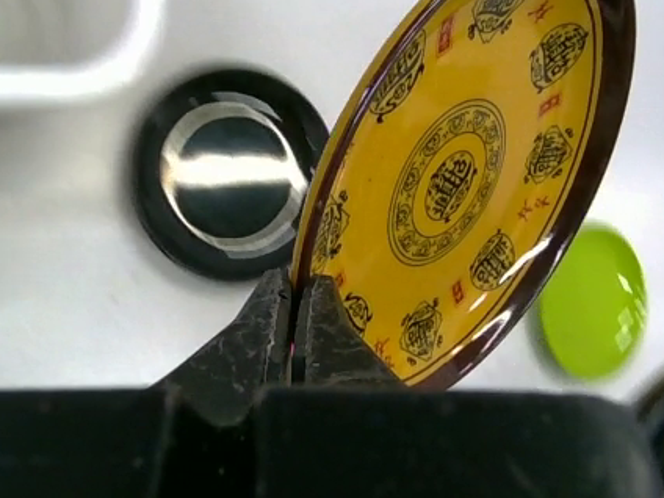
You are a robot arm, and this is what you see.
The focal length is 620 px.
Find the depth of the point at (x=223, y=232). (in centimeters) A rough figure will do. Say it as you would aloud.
forty-two centimetres
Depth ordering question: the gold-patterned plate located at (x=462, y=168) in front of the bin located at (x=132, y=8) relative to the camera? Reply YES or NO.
YES
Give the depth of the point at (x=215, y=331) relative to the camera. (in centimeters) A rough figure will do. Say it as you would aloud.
forty-two centimetres
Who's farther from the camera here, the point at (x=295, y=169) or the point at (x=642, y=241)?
the point at (x=642, y=241)
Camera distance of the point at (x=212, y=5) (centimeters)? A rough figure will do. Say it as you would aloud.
forty-two centimetres
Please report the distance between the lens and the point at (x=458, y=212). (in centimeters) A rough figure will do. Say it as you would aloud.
twenty centimetres
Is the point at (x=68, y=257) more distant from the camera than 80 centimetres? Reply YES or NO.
NO
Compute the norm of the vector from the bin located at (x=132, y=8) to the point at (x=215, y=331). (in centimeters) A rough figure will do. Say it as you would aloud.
twenty-four centimetres
